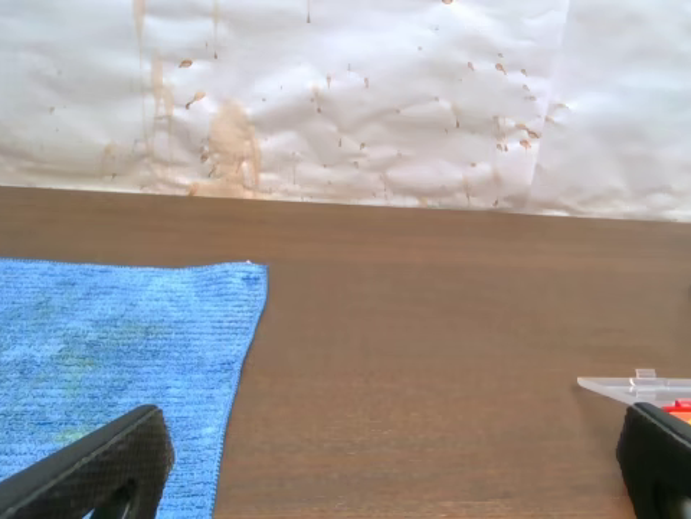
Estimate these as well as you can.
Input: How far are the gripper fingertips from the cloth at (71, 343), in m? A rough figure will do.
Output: 0.34 metres.
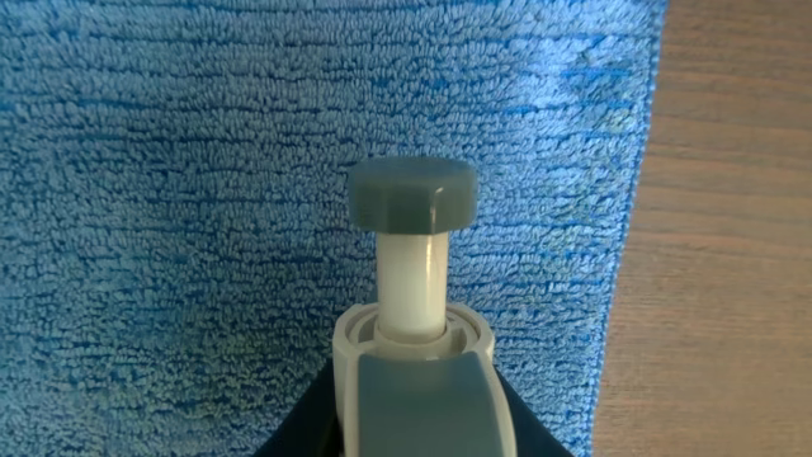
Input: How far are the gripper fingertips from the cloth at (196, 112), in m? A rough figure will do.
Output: 0.08 metres.
